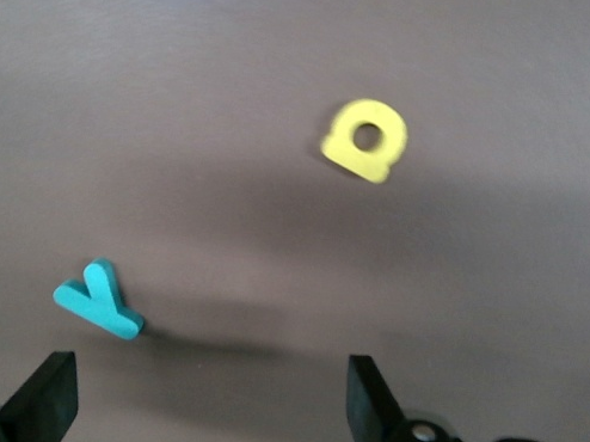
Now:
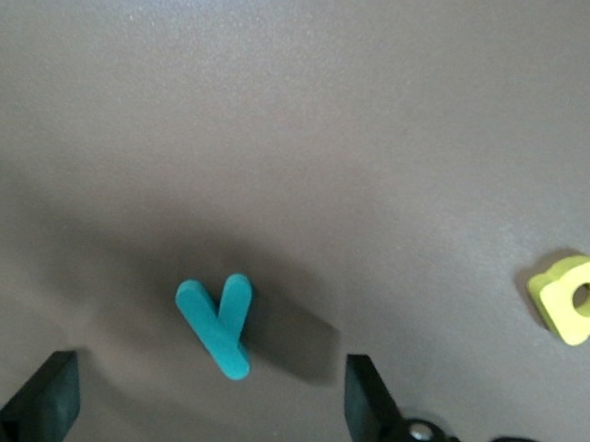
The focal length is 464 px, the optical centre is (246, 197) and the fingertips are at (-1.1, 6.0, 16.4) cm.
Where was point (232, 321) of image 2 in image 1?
[101, 295]
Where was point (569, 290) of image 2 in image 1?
[346, 138]
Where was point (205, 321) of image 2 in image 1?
[81, 304]
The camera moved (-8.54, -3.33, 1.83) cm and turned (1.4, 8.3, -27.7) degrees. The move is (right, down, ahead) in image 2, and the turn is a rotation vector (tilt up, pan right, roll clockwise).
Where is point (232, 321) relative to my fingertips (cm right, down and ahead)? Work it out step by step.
Same point in image 1: (101, 295)
Lens distortion: small
With the camera's turn undone = (101, 295) rotated by (-1.4, -8.3, 27.7) degrees = (-10, 212)
Parallax in x = -10 − 232 = -242 px
Pixels from centre = -10 − 246 = -256 px
Depth = (focal length × move right − pixels from centre × move ahead) / parallax = (464 × (-8.54) − (-256) × 1.83) / (-242) = (-3962.56 − (-468.48)) / (-242) = -3494.08 / (-242) = 14.4 cm
Right of the camera = (x − centre x) × depth / focal length = (232 − 246) × 14.4 / 464 = -0.4 cm
Down from the camera = (y − centre y) × depth / focal length = (321 − 197) × 14.4 / 464 = 3.8 cm
Offset = (right, down, depth) − fingertips = (-0.4, 3.8, 14.4) − (-1.1, 6.0, 16.4) = (0.7, -2.2, -2.0) cm
Between the fingers? no
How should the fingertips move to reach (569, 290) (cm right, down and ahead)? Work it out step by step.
Same point in image 1: (346, 138)
Lens distortion: small
With the camera's turn undone = (346, 138) rotated by (-1.4, -8.3, 27.7) degrees = (292, 186)
Parallax in x = 292 − 569 = -277 px
Pixels from centre = 292 − 246 = 46 px
Depth = (focal length × move right − pixels from centre × move ahead) / parallax = (464 × (-8.54) − 46 × 1.83) / (-277) = (-3962.56 − 84.18) / (-277) = -4046.74 / (-277) = 14.6 cm
Right of the camera ≈ 10.3 cm
Down from the camera ≈ 3.0 cm
Offset = (right, down, depth) − fingertips = (10.3, 3.0, 14.6) − (-1.1, 6.0, 16.4) = (11.4, -3.0, -1.8) cm
Between the fingers? no
